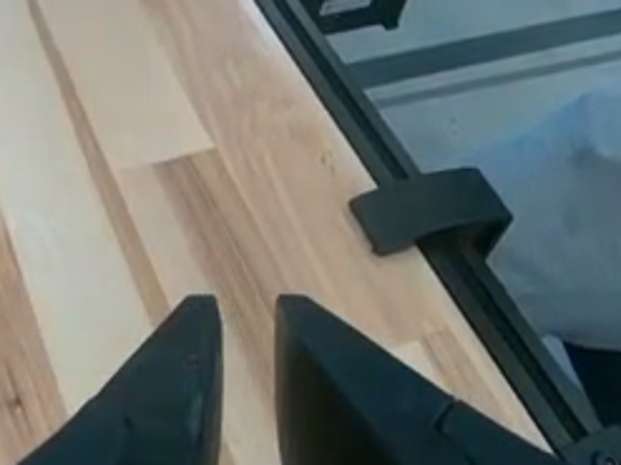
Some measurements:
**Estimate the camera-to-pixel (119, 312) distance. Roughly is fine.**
It's about 271 millimetres away.

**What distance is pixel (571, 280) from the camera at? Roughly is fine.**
Its depth is about 671 millimetres.

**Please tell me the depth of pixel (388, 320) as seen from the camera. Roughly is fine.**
Somewhere near 294 millimetres.

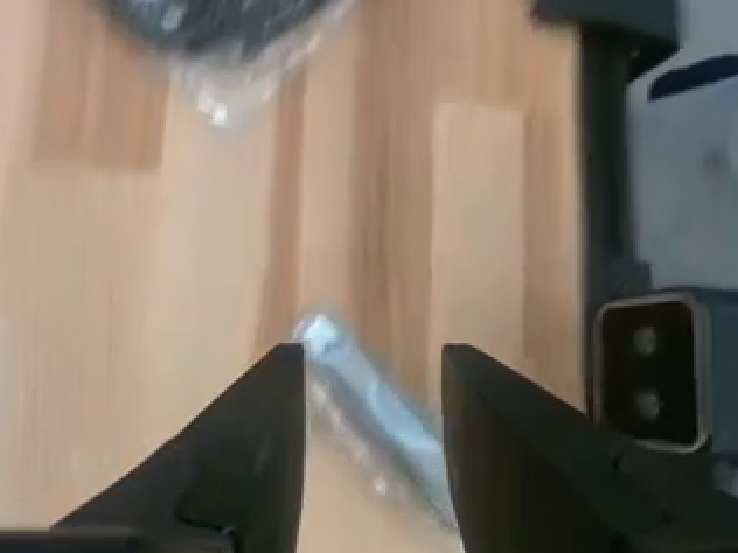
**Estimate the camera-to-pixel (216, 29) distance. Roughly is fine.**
It's about 228 millimetres away.

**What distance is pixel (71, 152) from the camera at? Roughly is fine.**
Its depth is about 218 millimetres.

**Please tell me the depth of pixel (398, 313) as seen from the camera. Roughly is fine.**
Somewhere near 240 millimetres.

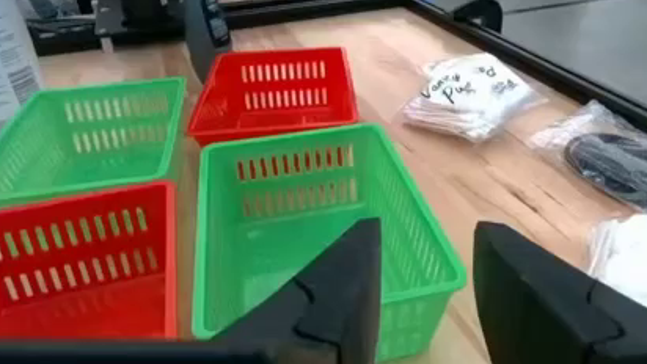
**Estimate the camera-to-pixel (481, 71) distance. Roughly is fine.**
It's about 473 millimetres away.

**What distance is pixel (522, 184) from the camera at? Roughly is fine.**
Its depth is about 362 millimetres.

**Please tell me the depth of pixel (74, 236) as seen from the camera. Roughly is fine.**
Somewhere near 290 millimetres.

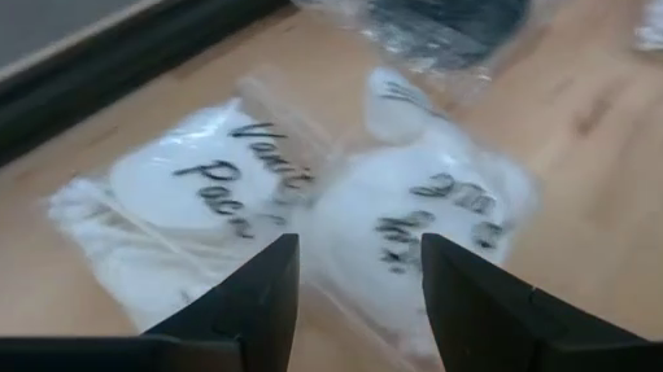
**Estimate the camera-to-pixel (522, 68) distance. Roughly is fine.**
It's about 213 millimetres away.

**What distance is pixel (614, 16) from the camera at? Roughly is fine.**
Its depth is about 238 millimetres.

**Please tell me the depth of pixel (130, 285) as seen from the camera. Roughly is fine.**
Somewhere near 128 millimetres.

